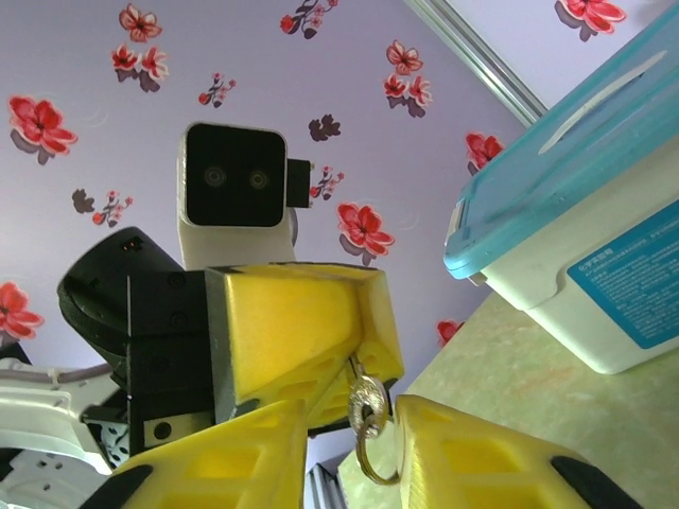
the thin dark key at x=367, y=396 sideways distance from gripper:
Right 0.4 centimeters.
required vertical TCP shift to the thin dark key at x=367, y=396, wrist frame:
Up 0.3 centimeters.
